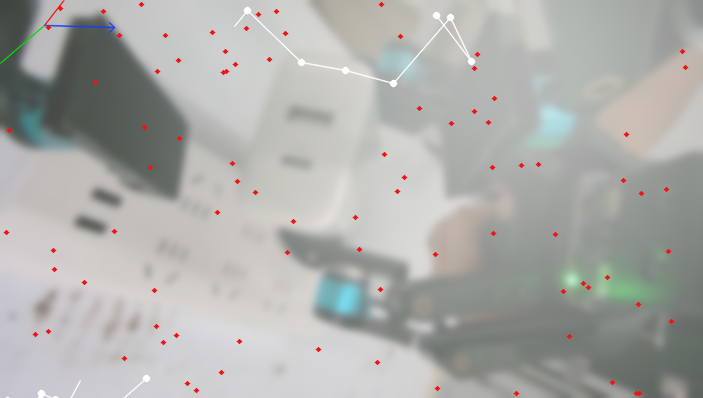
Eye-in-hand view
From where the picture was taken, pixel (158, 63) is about 195 millimeters away.
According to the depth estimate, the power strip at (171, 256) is 192 millimeters from the camera.
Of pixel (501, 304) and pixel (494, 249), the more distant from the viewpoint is pixel (494, 249).
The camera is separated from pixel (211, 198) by 202 millimeters.
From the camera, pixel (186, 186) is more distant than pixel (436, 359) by 93 millimeters.
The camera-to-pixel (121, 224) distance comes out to 172 millimeters.
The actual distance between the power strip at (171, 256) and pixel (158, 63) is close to 105 millimeters.
